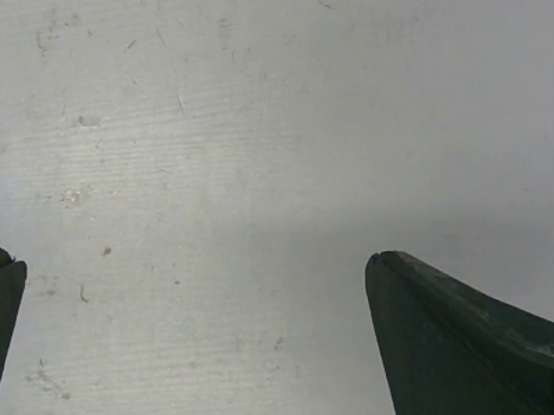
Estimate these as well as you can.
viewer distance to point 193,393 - 331 mm
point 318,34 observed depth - 318 mm
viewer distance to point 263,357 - 329 mm
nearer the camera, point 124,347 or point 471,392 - point 471,392
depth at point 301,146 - 322 mm
